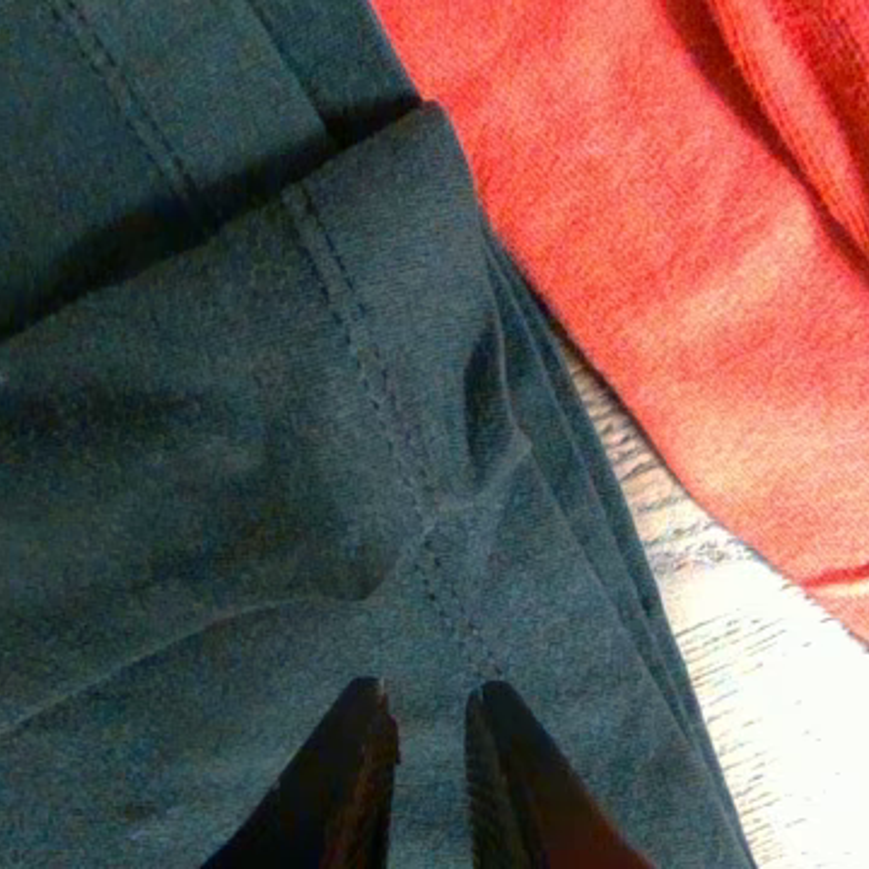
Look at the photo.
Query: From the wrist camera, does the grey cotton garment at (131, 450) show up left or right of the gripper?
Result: left
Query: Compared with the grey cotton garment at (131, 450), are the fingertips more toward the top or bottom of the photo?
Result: Bottom
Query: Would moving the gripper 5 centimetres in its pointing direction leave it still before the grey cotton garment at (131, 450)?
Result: No
